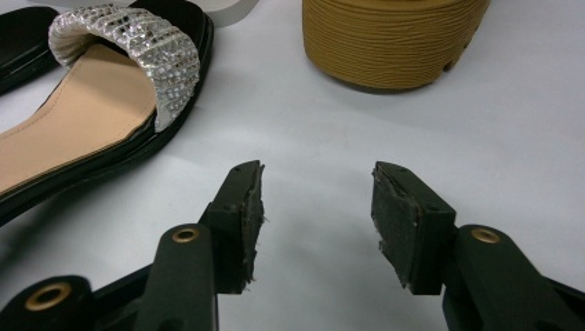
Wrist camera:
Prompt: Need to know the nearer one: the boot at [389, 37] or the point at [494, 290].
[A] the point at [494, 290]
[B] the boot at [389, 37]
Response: [A]

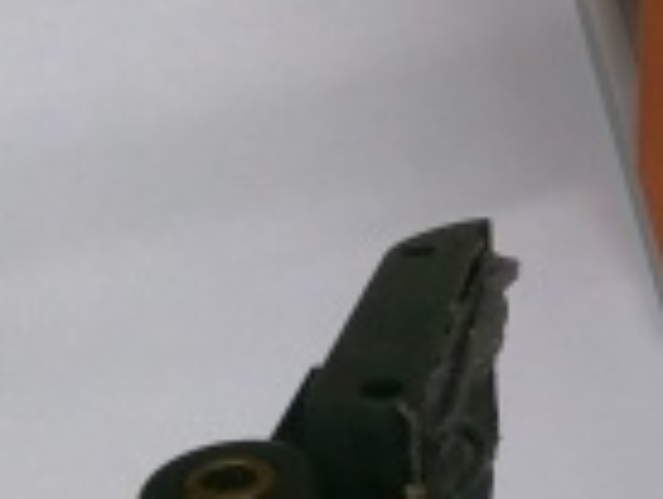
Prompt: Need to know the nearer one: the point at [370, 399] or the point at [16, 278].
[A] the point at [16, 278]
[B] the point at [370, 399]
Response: [B]

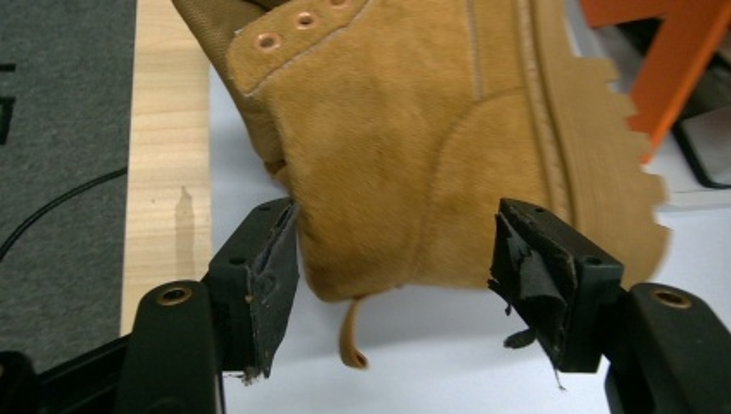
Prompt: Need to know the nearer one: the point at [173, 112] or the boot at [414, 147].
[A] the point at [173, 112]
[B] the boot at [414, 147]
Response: [B]

